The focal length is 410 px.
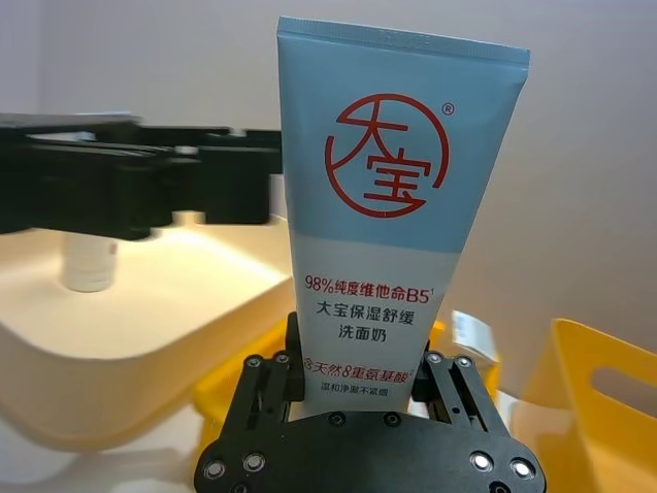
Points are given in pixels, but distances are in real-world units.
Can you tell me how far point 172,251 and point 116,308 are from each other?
0.15 meters

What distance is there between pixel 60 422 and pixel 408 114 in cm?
27.8

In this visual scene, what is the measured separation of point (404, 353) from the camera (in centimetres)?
13.4

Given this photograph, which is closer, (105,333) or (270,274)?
(105,333)

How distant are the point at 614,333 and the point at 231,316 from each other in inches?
14.77

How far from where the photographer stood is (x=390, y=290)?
0.386ft

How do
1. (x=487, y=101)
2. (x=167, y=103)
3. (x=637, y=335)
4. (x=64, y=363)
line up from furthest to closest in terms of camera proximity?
(x=167, y=103) > (x=637, y=335) > (x=64, y=363) > (x=487, y=101)

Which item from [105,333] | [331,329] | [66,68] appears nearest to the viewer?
[331,329]

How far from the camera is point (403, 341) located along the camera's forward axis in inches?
5.14

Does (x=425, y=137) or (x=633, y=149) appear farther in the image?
(x=633, y=149)

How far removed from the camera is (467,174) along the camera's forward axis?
0.10m

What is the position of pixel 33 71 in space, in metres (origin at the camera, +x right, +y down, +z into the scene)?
(-0.493, -0.293, 0.674)

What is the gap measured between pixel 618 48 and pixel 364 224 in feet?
1.28

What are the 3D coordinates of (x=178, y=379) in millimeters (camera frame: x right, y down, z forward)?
(-107, 95, 291)

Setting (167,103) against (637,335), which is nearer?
(637,335)

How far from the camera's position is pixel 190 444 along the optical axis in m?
0.28

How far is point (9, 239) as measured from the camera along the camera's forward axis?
389 mm

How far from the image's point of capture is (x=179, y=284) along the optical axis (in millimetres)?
470

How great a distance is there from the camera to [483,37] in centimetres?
39.9

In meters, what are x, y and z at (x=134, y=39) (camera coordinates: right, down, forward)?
(-0.284, -0.303, 0.590)

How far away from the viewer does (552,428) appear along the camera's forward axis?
28.5 centimetres

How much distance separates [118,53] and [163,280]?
383mm

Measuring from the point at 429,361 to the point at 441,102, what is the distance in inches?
3.78
